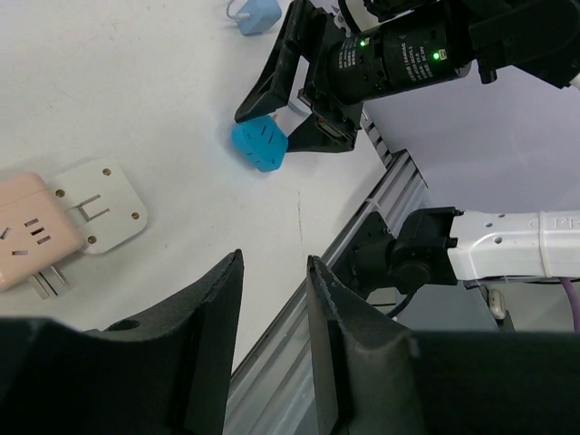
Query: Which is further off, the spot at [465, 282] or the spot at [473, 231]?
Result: The spot at [465, 282].
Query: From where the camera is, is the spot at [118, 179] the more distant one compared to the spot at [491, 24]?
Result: Yep.
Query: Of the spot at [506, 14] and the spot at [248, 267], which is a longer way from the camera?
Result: The spot at [248, 267].
